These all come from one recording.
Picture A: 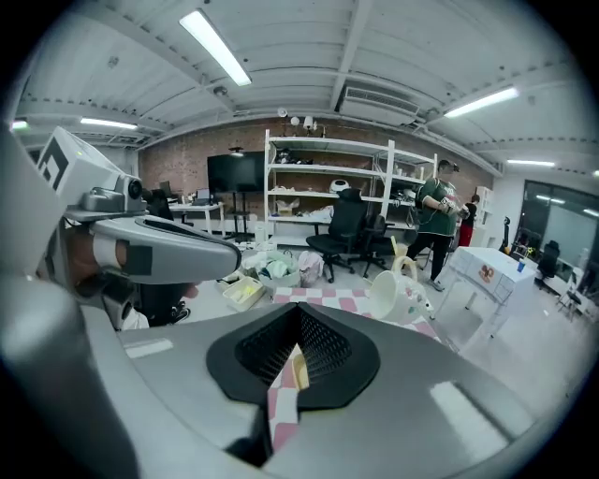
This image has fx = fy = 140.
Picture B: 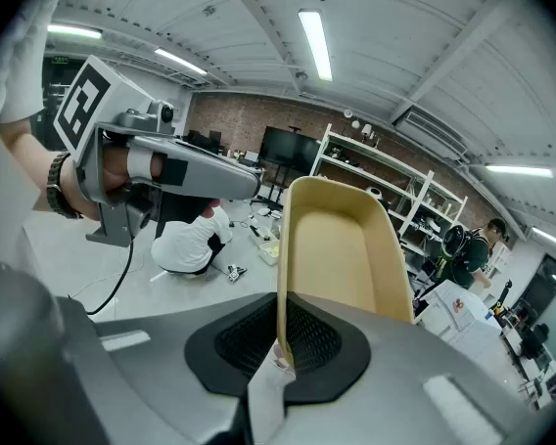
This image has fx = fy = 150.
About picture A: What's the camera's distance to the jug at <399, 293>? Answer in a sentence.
The depth is 21 centimeters.
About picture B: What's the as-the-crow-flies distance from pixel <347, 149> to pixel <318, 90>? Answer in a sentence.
That's roughly 140 centimeters.
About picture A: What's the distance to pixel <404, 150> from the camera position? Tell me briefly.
212 centimeters, roughly.
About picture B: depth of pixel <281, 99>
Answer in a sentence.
The depth is 276 centimeters.
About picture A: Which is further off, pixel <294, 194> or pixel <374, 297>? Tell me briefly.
Looks like pixel <294, 194>.
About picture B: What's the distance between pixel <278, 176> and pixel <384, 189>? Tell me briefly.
Just about 222 centimeters.
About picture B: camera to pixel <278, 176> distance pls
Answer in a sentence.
I'd say 317 centimeters.
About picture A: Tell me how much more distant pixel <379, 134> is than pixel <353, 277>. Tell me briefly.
Something like 40 centimeters.
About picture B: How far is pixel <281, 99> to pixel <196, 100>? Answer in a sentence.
My estimate is 295 centimeters.
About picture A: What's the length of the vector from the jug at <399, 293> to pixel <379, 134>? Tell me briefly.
Somewhere around 306 centimeters.
